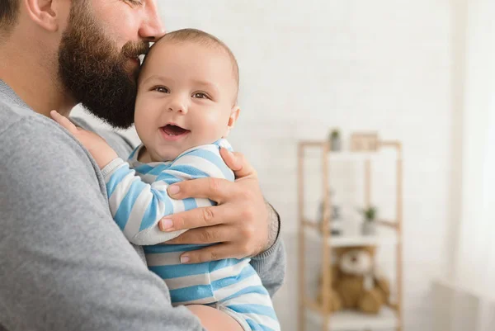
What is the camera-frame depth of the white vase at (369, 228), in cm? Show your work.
Edge pixels: (366, 220), (366, 235)
Actual span across the line of sight ≈ 8.6 cm
Span in the image = 235 - 220 = 15 px
Focal length ≈ 570 px
Distance from the camera = focal length × actual span / span in the image = 570 × 8.6 / 15 = 326.8 cm
